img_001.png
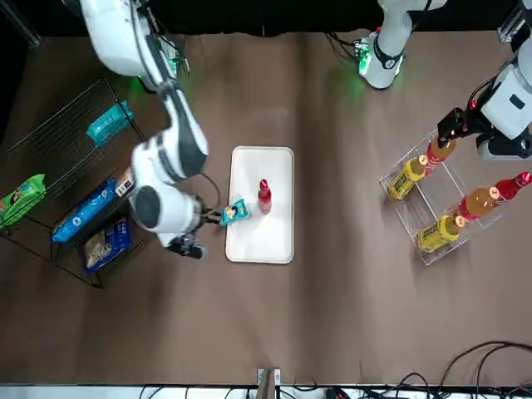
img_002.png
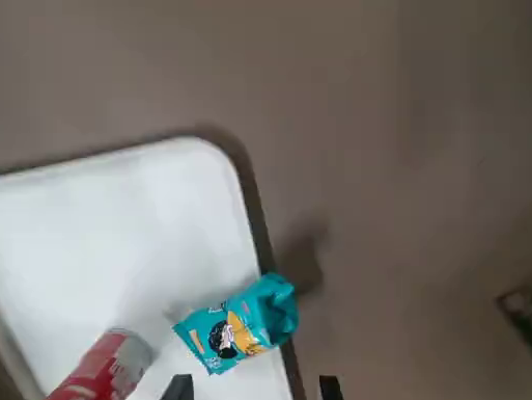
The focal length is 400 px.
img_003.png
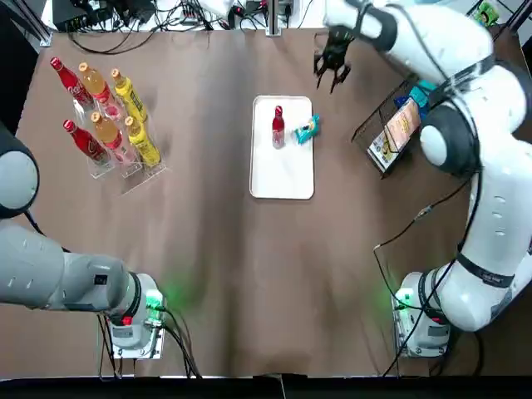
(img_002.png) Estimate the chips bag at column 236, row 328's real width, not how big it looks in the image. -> Around 4.6 cm, I'd say.
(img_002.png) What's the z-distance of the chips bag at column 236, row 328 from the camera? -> The camera is 29.1 cm from the chips bag at column 236, row 328.
